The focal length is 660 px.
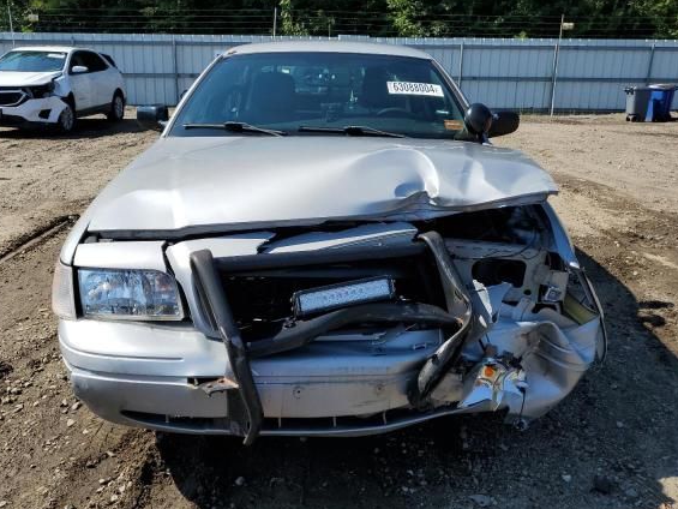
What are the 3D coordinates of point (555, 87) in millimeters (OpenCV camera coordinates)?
(6640, -5149, 20260)

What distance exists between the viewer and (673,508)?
99.8 inches

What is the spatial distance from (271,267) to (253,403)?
0.46 m

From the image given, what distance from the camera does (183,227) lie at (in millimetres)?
2301

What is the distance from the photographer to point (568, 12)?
27.1 m

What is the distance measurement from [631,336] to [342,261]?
252 cm

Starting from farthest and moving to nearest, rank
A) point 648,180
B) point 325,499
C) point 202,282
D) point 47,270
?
point 648,180
point 47,270
point 325,499
point 202,282

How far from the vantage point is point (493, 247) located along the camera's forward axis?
2.63m

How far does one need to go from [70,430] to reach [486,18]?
2684cm

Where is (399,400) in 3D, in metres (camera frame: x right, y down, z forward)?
(0.21, 0.51, 2.29)

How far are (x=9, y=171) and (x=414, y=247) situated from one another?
26.8ft

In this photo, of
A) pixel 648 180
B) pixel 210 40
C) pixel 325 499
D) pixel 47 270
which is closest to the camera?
pixel 325 499

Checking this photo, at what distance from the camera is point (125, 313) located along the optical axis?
2.33 metres

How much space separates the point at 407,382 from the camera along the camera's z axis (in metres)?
2.27

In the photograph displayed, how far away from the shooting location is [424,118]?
385cm

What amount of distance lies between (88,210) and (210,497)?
4.07ft

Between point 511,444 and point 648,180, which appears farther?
point 648,180

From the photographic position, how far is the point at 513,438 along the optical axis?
9.82 feet

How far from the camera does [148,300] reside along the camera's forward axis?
2.30 metres

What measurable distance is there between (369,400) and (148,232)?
0.98 meters

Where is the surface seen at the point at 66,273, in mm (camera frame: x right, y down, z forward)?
(-991, 68, 2378)

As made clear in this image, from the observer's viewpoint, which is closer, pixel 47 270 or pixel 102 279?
pixel 102 279
